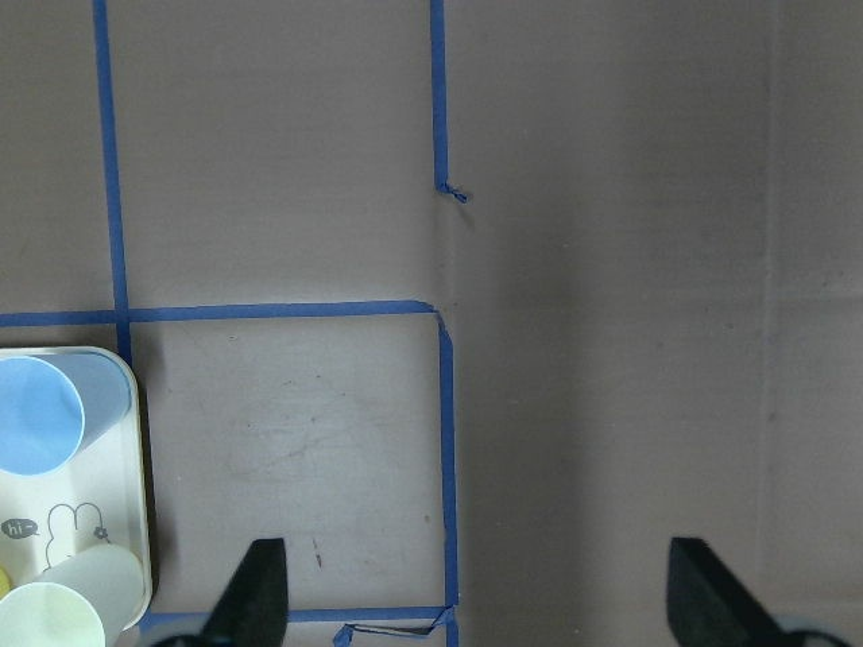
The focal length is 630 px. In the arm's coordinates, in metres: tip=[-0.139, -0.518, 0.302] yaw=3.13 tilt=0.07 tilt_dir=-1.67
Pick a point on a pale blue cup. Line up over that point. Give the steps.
Pale blue cup: at (61, 401)
Spot straight below the gripper: (452, 382)
Gap right in the image ≈ -0.292 m
Gap up in the image ≈ -0.008 m
Image right, in the arm's axes = (cos(yaw), sin(yaw)) = (cos(3.13), sin(3.13)) = (-1.000, 0.012)
Image up, in the arm's axes = (-sin(yaw), cos(yaw)) = (-0.012, -1.000)
Move = gap right × image right + gap up × image up = -0.292 × (-1.000, 0.012) + (-0.008) × (-0.012, -1.000) = (0.292, 0.004) m
New position = tip + move = (-0.139, -0.518) + (0.292, 0.004) = (0.153, -0.514) m
Length of the move = √(0.292² + 0.004²) = 0.292 m
Lined up already (within 0.02 m)? 0.292 ≥ 0.02, so no
